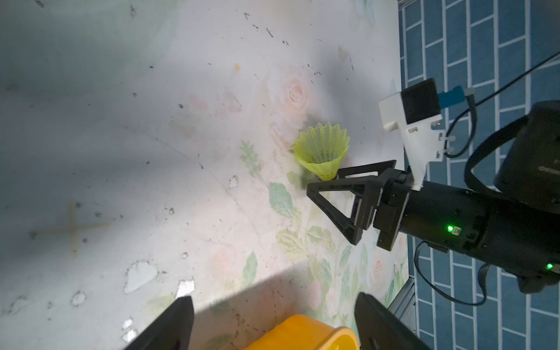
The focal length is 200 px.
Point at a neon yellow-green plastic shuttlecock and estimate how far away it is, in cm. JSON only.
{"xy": [319, 147], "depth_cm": 24.7}
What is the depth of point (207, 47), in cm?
17.2
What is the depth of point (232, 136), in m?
0.189
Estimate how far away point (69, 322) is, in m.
0.117
